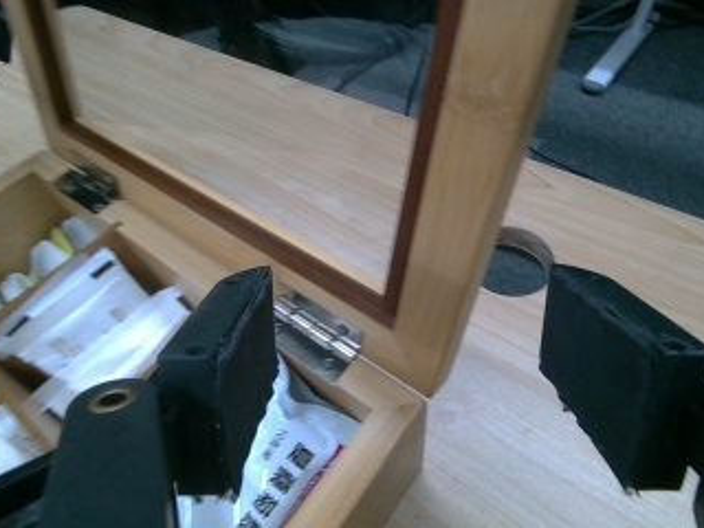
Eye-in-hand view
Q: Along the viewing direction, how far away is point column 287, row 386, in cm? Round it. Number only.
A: 16
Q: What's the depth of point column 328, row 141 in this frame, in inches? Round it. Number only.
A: 14
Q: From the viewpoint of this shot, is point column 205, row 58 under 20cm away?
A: nope
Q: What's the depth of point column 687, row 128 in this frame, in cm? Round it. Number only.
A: 128
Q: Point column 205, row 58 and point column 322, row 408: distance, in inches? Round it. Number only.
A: 15
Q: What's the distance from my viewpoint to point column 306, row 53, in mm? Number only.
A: 1644
